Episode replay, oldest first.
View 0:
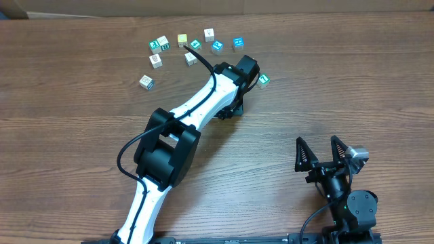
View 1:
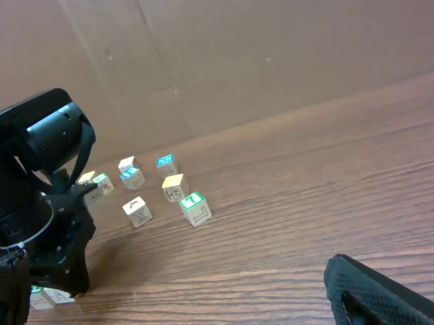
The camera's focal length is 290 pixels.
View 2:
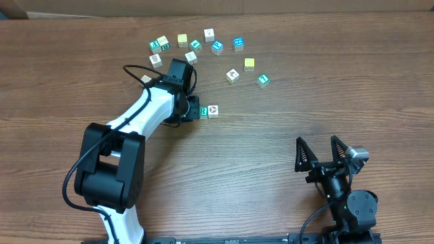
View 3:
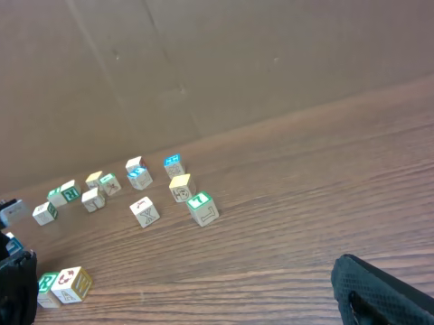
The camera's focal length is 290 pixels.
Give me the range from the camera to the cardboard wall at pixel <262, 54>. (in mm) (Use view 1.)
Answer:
547
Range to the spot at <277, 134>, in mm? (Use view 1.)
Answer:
539
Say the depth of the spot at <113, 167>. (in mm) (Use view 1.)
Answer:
658
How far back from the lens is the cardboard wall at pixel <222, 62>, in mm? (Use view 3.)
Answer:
560
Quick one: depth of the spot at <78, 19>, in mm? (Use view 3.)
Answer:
541
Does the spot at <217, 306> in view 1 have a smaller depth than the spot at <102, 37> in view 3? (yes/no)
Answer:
yes
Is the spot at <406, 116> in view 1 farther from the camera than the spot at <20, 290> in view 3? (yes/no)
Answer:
yes
